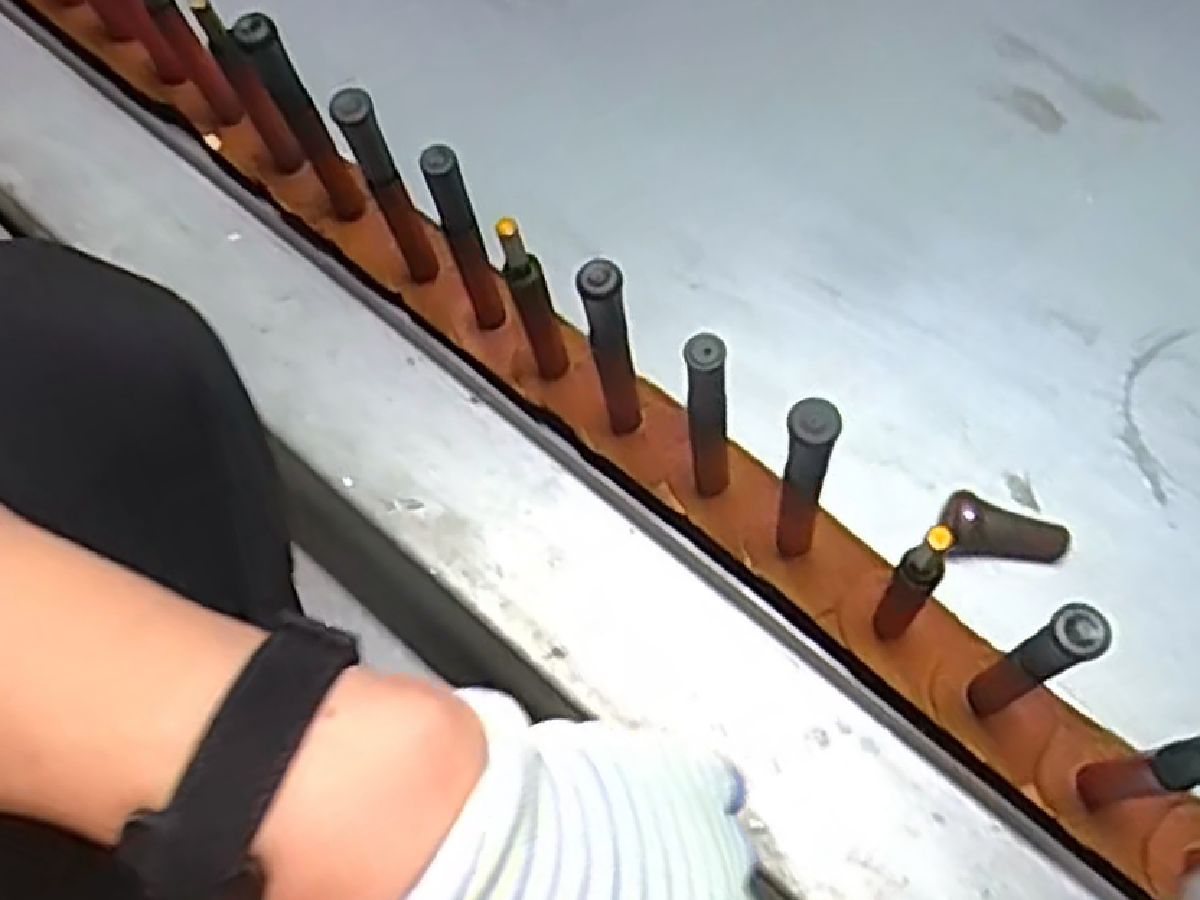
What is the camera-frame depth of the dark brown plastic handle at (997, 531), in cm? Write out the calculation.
Edges: (939, 522), (1068, 531)
True size parallel to the image plane ≈ 6.3 cm
Size in pixels = sqrt((1068 - 939)^2 + (531 - 522)^2) = 129 px
Focal length ≈ 1080 px
Depth = focal length * true size / size in pixels = 1080 * 6.3 / 129 = 52.7 cm
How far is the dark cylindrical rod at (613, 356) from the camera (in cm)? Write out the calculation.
Edges: (596, 257), (622, 434)
True size parallel to the image plane ≈ 8.0 cm
Size in pixels = sqrt((622 - 596)^2 + (434 - 257)^2) = 179 px
Depth = focal length * true size / size in pixels = 1080 * 8.0 / 179 = 48.3 cm
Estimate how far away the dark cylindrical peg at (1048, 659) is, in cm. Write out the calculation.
Edges: (966, 696), (1107, 619)
True size parallel to the image plane ≈ 6.2 cm
Size in pixels = sqrt((1107 - 966)^2 + (696 - 619)^2) = 161 px
Depth = focal length * true size / size in pixels = 1080 * 6.2 / 161 = 41.6 cm
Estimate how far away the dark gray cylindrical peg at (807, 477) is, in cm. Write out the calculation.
Edges: (817, 397), (800, 557)
True size parallel to the image plane ≈ 6.8 cm
Size in pixels = sqrt((817 - 800)^2 + (557 - 397)^2) = 161 px
Depth = focal length * true size / size in pixels = 1080 * 6.8 / 161 = 45.6 cm
